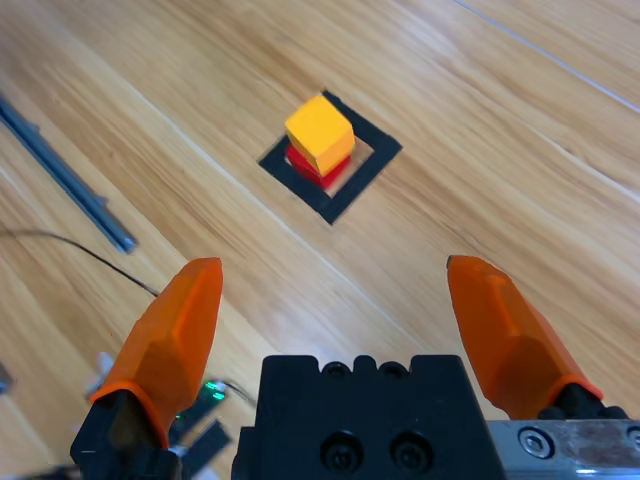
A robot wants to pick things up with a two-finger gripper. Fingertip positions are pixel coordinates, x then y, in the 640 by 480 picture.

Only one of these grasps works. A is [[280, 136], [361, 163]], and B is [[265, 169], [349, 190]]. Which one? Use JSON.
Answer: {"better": "A", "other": "slips"}

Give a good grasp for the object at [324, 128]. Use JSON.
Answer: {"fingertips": [[285, 158], [352, 116]]}

